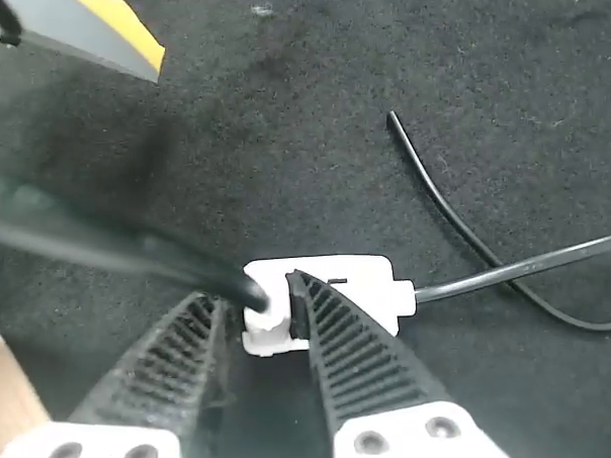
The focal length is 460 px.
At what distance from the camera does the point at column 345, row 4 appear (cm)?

20.2

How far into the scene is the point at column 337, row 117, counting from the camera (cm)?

18.7

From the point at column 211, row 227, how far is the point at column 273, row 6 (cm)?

10.4

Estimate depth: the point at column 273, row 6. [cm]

20.2

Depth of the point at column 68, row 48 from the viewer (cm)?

12.5

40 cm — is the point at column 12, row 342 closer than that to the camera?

Yes

